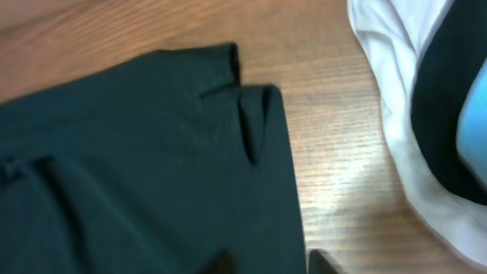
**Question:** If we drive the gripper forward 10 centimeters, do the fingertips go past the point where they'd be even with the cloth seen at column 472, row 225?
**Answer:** yes

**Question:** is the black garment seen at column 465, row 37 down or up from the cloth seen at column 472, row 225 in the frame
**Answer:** up

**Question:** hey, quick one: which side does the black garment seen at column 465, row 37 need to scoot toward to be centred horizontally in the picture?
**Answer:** left

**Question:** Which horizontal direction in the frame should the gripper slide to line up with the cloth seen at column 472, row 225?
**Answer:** right

